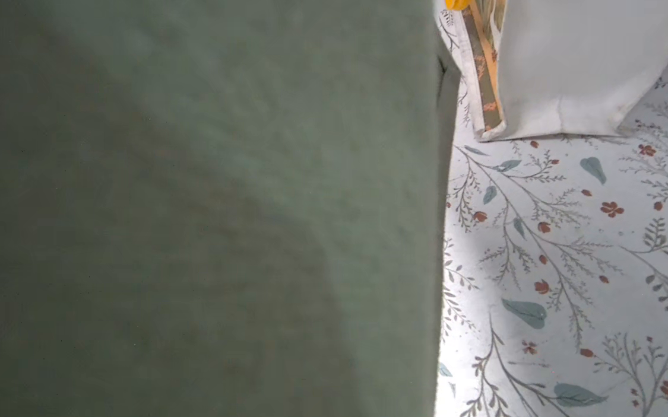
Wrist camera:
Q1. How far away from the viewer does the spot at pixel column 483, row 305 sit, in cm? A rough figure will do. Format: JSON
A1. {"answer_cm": 31}

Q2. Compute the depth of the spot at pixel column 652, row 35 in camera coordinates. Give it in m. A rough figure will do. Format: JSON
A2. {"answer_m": 0.32}

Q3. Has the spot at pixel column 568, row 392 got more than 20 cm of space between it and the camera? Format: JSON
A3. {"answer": true}

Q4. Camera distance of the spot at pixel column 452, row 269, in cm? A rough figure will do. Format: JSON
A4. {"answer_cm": 34}

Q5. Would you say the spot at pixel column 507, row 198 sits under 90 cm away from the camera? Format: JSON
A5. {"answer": true}

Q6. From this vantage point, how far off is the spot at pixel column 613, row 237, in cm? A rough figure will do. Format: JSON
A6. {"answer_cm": 33}

